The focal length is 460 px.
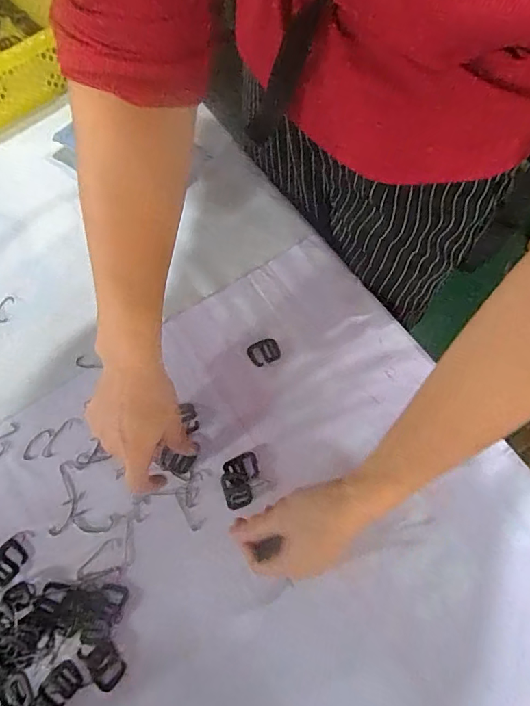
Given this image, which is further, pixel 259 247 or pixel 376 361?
pixel 259 247

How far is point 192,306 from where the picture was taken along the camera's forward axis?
0.50 m

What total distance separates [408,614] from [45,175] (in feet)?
2.04

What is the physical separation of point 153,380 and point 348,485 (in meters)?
0.17

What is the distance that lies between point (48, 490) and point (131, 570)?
11.1 centimetres

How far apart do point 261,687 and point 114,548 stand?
0.561 ft

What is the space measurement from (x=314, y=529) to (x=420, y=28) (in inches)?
13.15

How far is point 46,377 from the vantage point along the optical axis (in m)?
0.48

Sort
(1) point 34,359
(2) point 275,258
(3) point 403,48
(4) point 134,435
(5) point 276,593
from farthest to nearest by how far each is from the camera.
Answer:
(2) point 275,258, (1) point 34,359, (5) point 276,593, (4) point 134,435, (3) point 403,48

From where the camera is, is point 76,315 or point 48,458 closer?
point 48,458

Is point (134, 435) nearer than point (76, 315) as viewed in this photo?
Yes

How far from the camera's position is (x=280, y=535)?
0.35 m

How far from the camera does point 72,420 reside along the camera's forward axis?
0.46 meters

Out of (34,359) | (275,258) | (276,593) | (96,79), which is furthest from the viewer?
(275,258)

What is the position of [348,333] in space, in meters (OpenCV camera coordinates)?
(0.091, -0.021, 0.496)

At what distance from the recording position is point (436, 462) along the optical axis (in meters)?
0.29

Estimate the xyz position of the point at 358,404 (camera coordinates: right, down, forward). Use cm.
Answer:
(9.6, 5.3, 46.9)

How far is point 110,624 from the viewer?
0.39 meters

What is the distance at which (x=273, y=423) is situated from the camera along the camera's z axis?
0.46 meters

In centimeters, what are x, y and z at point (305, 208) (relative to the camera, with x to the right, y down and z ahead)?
(5.0, -17.6, 55.5)

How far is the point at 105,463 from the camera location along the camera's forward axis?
0.45m

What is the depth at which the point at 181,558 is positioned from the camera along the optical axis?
41.7 cm

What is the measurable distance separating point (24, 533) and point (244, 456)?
21.3cm
